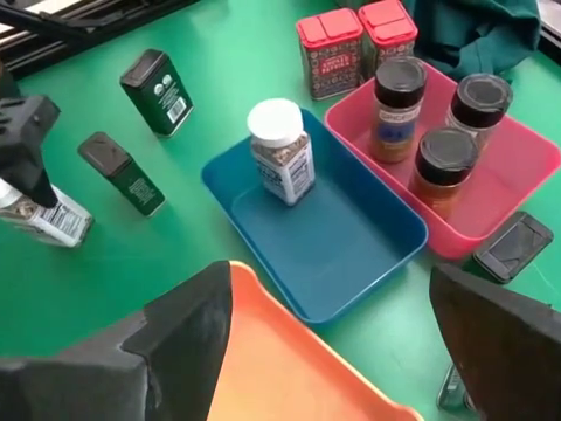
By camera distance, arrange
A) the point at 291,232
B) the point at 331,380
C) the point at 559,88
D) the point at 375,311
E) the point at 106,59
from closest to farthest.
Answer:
the point at 331,380 < the point at 375,311 < the point at 291,232 < the point at 559,88 < the point at 106,59

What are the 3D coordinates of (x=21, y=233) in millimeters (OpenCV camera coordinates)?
(-294, 26, 439)

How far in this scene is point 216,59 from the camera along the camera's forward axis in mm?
531

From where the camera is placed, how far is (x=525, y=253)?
0.262 metres

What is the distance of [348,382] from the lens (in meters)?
0.294

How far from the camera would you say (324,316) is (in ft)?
1.115

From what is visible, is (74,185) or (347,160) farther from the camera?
(74,185)

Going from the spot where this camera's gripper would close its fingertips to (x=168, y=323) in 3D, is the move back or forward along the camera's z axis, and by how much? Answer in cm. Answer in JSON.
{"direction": "back", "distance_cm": 3.8}

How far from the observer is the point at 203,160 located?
1.474 ft

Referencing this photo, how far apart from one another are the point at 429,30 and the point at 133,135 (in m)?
0.382

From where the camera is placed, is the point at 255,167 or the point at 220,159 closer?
the point at 220,159

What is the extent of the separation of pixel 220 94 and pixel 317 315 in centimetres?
31.2

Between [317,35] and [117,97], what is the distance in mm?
289

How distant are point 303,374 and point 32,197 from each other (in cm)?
27.6

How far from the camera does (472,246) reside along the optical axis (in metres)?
0.300

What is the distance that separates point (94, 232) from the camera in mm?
424

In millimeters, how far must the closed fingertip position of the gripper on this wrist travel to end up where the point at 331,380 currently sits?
237

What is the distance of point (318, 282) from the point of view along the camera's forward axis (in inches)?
14.04

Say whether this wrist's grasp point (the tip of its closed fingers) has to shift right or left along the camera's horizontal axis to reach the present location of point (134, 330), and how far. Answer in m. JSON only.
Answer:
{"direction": "left", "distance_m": 0.041}

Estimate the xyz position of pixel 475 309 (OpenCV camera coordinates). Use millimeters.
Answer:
(43, 22, 80)

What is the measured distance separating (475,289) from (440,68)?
41.9cm

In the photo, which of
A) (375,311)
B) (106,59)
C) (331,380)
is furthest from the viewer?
(106,59)

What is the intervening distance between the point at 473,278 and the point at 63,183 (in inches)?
19.21

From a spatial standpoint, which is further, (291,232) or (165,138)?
(165,138)

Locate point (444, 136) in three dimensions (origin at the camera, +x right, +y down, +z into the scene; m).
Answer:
(0.129, -0.058, 0.291)

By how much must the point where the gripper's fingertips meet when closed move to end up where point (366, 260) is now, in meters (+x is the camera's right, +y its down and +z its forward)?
(0.067, 0.028, 0.251)

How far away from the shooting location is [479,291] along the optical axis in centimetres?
8.1
